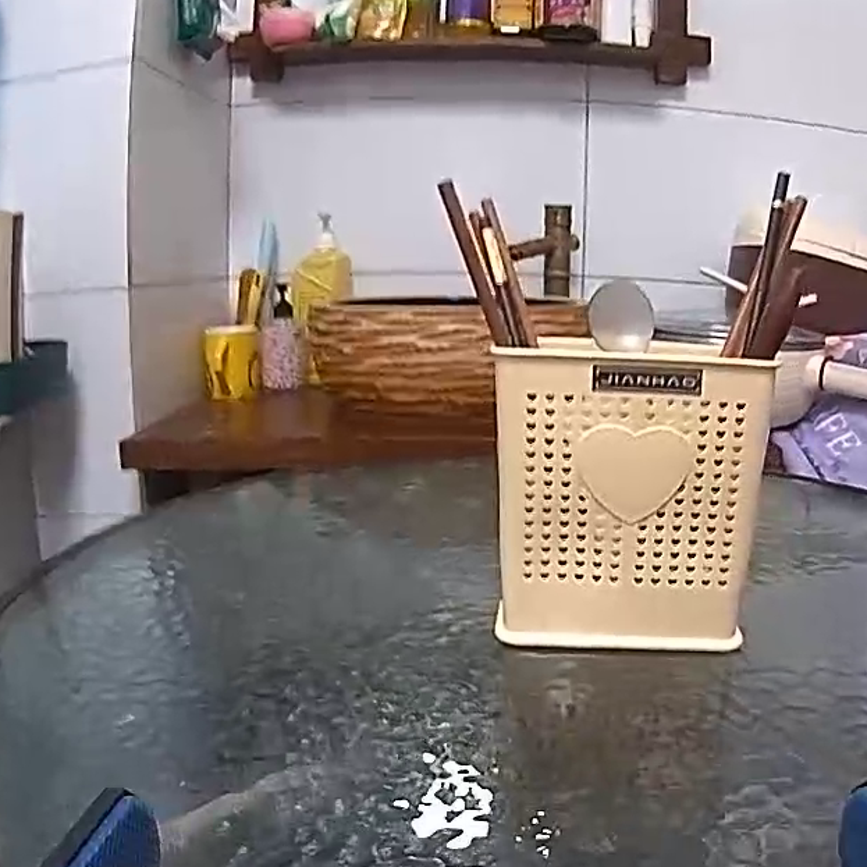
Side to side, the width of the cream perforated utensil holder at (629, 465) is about 13.2 centimeters.
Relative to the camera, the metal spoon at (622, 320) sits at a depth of 42.9 centimeters.
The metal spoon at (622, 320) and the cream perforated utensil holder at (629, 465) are 7.8 centimeters apart.
